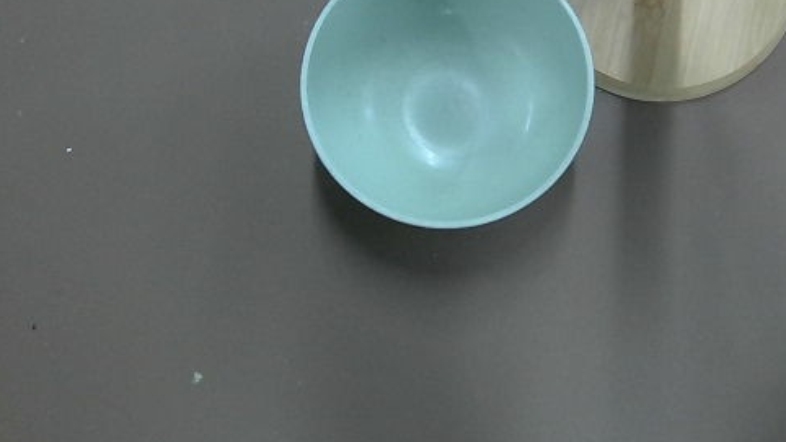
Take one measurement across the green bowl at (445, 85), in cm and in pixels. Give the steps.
Actual size ≈ 13.3 cm
Edges: (300, 85), (592, 85)
Apparent size = 592 - 300 = 292 px
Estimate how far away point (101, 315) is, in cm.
38.5
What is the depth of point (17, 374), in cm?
38.1
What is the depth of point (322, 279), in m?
0.386
